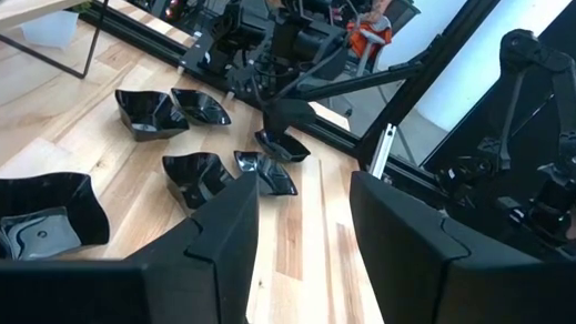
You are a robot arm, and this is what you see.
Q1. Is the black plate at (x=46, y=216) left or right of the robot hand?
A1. left

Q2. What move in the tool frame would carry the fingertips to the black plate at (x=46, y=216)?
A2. left: 22.4 cm, down: 13.7 cm and forward: 18.8 cm

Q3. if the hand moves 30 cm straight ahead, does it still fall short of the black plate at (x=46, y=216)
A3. no

